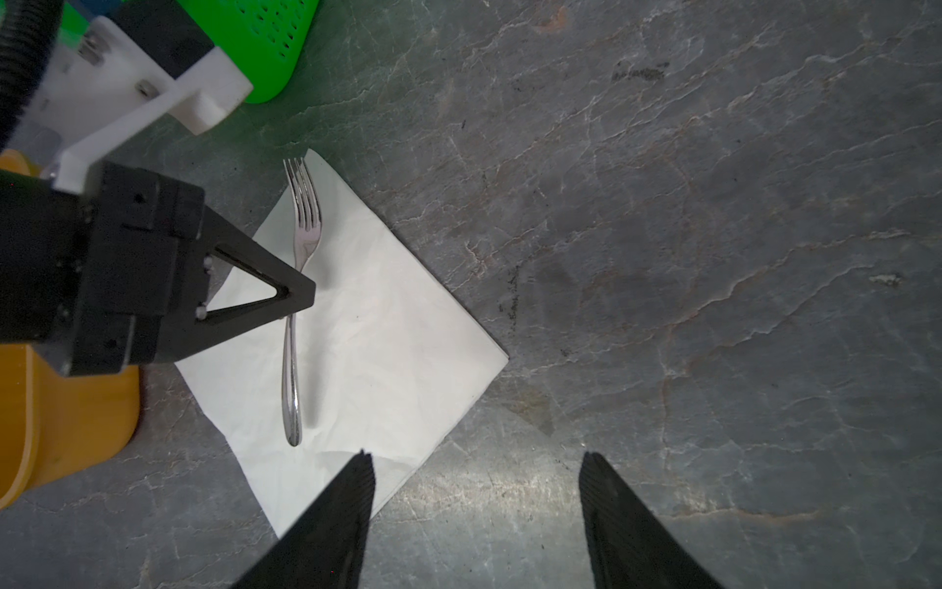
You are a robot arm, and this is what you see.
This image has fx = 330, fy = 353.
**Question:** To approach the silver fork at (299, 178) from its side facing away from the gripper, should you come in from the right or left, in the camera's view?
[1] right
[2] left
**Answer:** [2]

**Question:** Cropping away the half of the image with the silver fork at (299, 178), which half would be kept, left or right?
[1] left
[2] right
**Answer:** [2]

